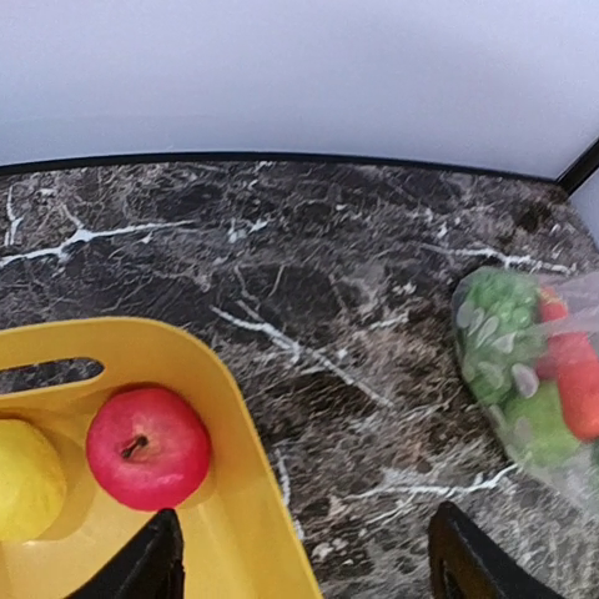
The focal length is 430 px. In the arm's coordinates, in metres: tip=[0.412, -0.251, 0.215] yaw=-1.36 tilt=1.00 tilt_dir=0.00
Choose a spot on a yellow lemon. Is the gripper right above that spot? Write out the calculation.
Yellow lemon: at (4, 474)
Spot straight below the gripper: (214, 530)
Offset right in the image ≈ -0.122 m
Offset up in the image ≈ 0.013 m
Image right, in the arm's axes = (cos(yaw), sin(yaw)) = (cos(-1.36), sin(-1.36)) = (0.209, -0.978)
Image up, in the arm's axes = (-sin(yaw), cos(yaw)) = (0.978, 0.209)
Move = offset right × image right + offset up × image up = -0.122 × (0.209, -0.978) + 0.013 × (0.978, 0.209) = (-0.013, 0.122) m
New position = tip + move = (0.412, -0.251) + (-0.013, 0.122) = (0.399, -0.129) m
Length of the move = √((-0.013)² + 0.122²) = 0.123 m
Lined up (within 0.02 m)? 0.123 ≥ 0.02, so no
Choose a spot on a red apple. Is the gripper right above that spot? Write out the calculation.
Red apple: at (149, 443)
Spot straight below the gripper: (214, 530)
Offset right in the image ≈ -0.045 m
Offset up in the image ≈ 0.046 m
Image right, in the arm's axes = (cos(yaw), sin(yaw)) = (cos(-1.36), sin(-1.36)) = (0.209, -0.978)
Image up, in the arm's axes = (-sin(yaw), cos(yaw)) = (0.978, 0.209)
Move = offset right × image right + offset up × image up = -0.045 × (0.209, -0.978) + 0.046 × (0.978, 0.209) = (0.036, 0.054) m
New position = tip + move = (0.412, -0.251) + (0.036, 0.054) = (0.448, -0.197) m
Length of the move = √(0.036² + 0.054²) = 0.065 m
Lined up (within 0.02 m)? 0.065 ≥ 0.02, so no
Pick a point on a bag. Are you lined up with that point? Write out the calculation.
Bag: at (584, 367)
Spot straight below the gripper: (214, 530)
Offset right in the image ≈ 0.236 m
Offset up in the image ≈ 0.092 m
Image right, in the arm's axes = (cos(yaw), sin(yaw)) = (cos(-1.36), sin(-1.36)) = (0.209, -0.978)
Image up, in the arm's axes = (-sin(yaw), cos(yaw)) = (0.978, 0.209)
Move = offset right × image right + offset up × image up = 0.236 × (0.209, -0.978) + 0.092 × (0.978, 0.209) = (0.139, -0.212) m
New position = tip + move = (0.412, -0.251) + (0.139, -0.212) = (0.551, -0.463) m
Length of the move = √(0.139² + (-0.212)²) = 0.254 m
Lined up (within 0.02 m)? 0.254 ≥ 0.02, so no
